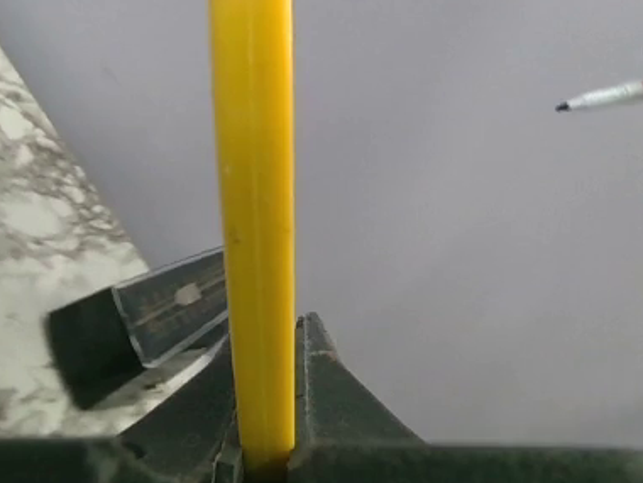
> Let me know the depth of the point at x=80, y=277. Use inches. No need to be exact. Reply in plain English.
The camera sees the point at x=80, y=277 at a depth of 26 inches.
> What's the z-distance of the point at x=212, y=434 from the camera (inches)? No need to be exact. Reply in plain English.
The point at x=212, y=434 appears at a camera distance of 3 inches.
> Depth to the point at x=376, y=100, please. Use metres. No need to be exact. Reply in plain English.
Measured from the camera, the point at x=376, y=100 is 0.76 metres away.
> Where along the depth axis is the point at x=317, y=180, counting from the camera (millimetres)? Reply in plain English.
Along the camera's viewing axis, the point at x=317, y=180 is 785 millimetres out.
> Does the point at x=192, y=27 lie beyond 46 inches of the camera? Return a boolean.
false
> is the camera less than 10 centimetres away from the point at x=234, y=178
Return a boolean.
true
